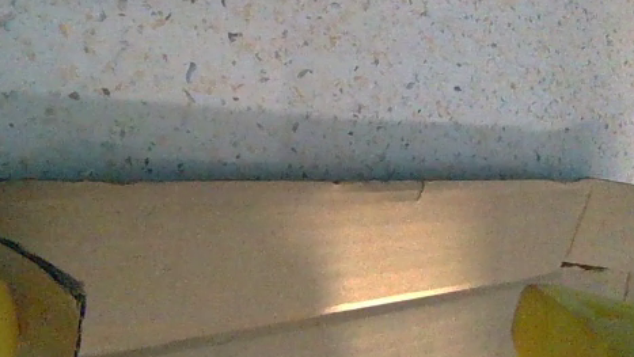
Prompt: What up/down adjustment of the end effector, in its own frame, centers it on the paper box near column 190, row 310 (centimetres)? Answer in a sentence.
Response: In the gripper's own frame, the vertical correction needed to align with the paper box near column 190, row 310 is 5.1 cm down.

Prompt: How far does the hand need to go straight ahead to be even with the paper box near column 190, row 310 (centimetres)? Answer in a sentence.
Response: The forward distance from the fingertips along the gripper's axis to the paper box near column 190, row 310 is 4.7 cm.

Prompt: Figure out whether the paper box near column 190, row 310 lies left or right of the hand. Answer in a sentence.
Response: Aligning the TCP with the paper box near column 190, row 310 requires a shift to the left.

